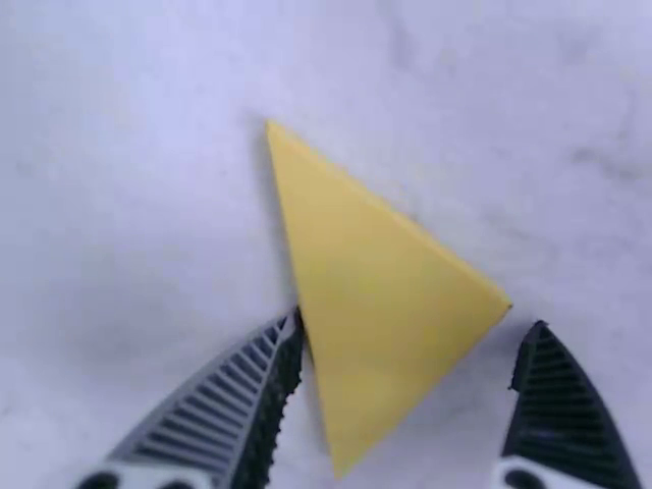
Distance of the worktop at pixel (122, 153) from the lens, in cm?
11.2
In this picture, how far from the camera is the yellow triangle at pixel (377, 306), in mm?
117
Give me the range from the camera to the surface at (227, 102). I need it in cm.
10.7
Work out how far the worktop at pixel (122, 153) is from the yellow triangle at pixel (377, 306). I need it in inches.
2.9
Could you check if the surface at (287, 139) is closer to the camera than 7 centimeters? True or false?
False.
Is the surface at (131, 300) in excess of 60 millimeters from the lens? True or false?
True.
